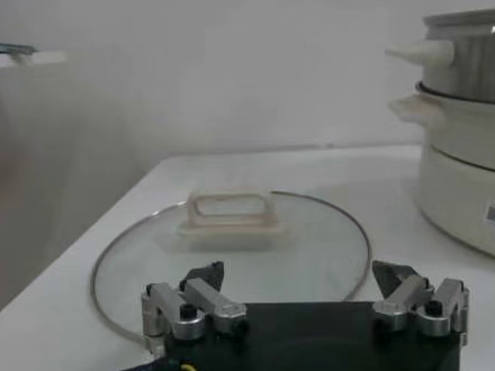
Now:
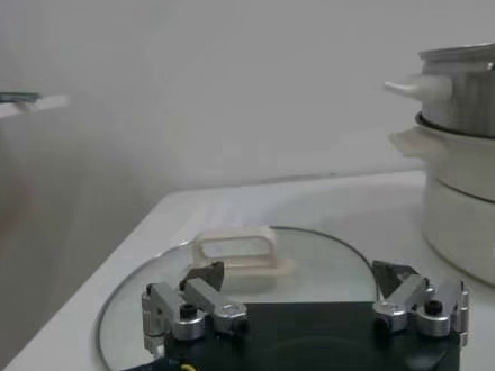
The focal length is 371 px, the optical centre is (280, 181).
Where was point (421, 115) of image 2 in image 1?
[421, 82]
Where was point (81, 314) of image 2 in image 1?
[77, 265]
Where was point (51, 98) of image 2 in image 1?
[47, 53]
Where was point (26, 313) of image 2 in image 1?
[22, 271]
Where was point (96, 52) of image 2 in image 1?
[94, 8]
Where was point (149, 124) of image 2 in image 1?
[147, 85]
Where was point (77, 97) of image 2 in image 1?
[74, 55]
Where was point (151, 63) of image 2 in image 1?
[150, 22]
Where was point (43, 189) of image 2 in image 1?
[39, 148]
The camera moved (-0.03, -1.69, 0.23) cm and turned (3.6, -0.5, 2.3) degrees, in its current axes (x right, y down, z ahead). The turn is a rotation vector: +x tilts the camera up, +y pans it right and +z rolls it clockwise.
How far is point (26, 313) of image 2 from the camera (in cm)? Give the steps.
Same point in image 1: (22, 271)
Lens distortion: small
With the camera's turn undone = (22, 271) rotated by (-3.6, 0.5, -2.3) degrees = (26, 306)
Disparity in y = 306 − 313 = -7 px, too small to triangulate
Depth ≈ 86.3 cm
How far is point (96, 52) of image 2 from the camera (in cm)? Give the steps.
Same point in image 1: (94, 8)
Lens distortion: small
With the camera's turn undone = (94, 8) rotated by (-3.6, 0.5, -2.3) degrees = (97, 43)
Disparity in y = 43 − 52 = -9 px, too small to triangulate
Depth ≈ 66.8 cm
